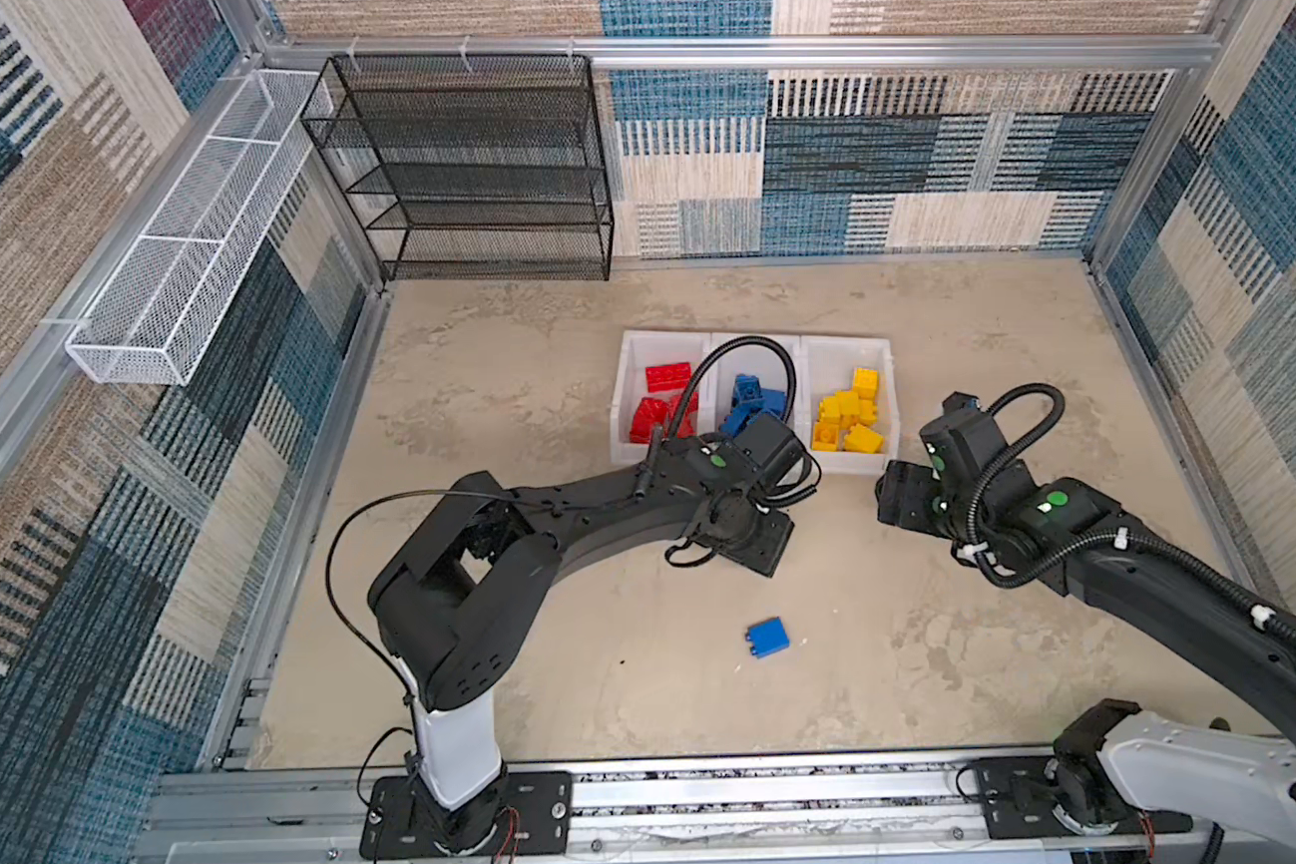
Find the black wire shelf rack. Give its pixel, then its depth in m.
(456, 167), 1.118 m
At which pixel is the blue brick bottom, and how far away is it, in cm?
(765, 638), 85.2 cm
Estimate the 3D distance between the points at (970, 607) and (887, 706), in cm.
15.4
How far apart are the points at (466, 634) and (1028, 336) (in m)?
0.924
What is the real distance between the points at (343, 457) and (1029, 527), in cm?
86.0
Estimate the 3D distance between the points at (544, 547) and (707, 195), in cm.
78.0
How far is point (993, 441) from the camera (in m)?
0.646
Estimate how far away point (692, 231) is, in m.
1.228
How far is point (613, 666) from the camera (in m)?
0.841
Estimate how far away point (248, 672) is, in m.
0.892
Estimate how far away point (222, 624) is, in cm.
87.5
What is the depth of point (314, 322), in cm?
109.3
